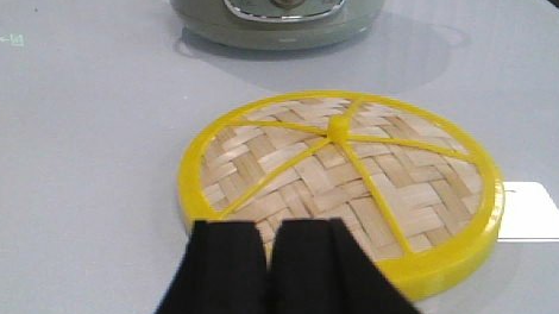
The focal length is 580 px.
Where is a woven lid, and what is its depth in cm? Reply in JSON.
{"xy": [374, 161], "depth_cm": 37.9}
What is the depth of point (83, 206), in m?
0.398
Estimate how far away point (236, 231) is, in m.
0.109
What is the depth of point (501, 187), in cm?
38.4
